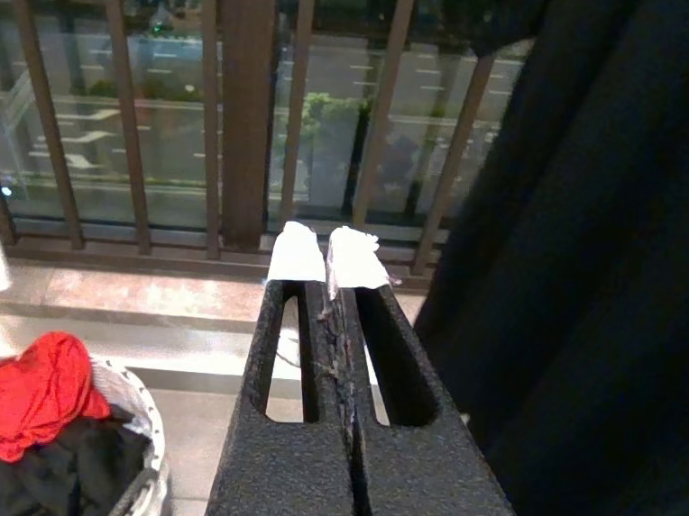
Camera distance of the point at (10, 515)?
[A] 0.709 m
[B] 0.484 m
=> A
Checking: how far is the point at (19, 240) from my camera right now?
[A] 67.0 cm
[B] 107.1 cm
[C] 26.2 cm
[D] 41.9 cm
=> B
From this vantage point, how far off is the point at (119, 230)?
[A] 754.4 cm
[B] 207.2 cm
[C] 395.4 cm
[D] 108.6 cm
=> D
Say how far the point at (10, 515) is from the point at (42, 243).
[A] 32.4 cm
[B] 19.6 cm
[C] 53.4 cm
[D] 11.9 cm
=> C
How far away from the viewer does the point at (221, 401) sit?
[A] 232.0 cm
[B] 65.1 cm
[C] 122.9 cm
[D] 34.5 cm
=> C
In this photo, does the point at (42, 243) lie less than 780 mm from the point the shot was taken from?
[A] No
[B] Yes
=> A
